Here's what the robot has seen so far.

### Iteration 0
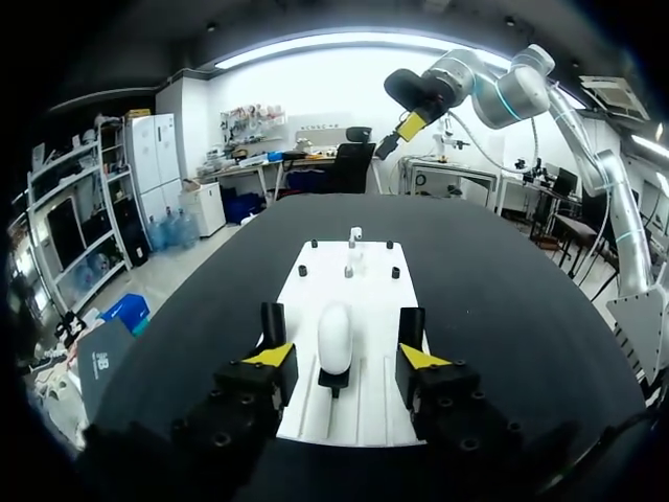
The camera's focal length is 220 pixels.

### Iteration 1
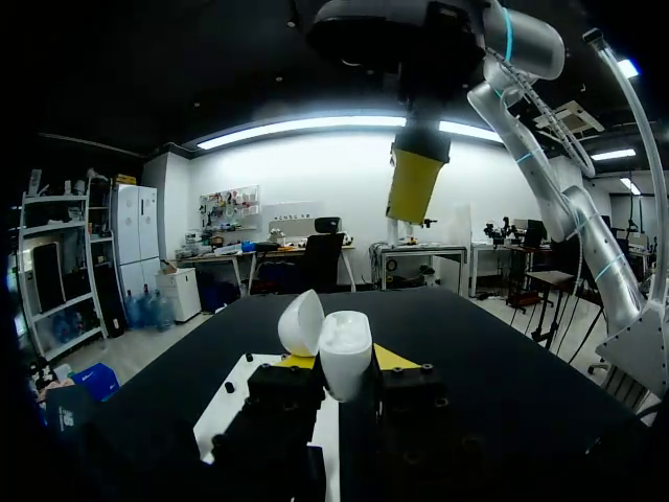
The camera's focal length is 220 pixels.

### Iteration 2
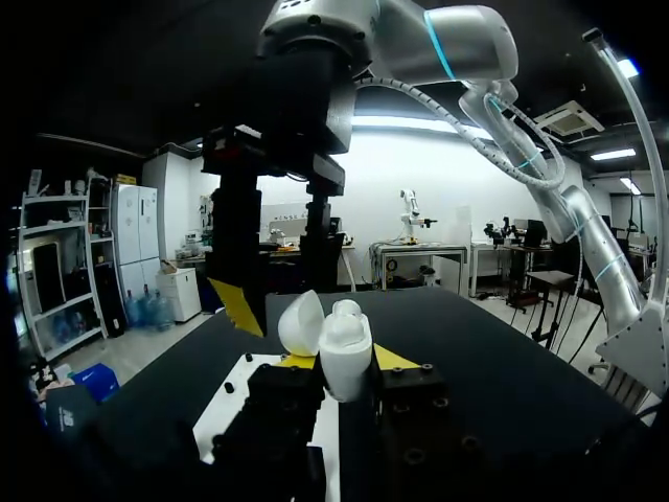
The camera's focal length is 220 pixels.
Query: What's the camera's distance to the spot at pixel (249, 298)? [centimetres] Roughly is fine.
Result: 9
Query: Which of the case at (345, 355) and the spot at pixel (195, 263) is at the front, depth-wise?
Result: case at (345, 355)
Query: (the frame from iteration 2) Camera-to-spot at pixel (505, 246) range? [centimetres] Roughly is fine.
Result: 238
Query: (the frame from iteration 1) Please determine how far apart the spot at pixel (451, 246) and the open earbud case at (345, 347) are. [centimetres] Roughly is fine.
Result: 246
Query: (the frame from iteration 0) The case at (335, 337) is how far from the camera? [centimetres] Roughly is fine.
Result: 14
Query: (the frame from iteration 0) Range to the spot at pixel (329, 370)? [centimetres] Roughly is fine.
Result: 14
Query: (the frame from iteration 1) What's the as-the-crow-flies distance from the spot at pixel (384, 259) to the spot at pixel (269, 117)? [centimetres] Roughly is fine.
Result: 250
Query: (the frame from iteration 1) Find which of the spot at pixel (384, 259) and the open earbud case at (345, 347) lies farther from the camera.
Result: spot at pixel (384, 259)
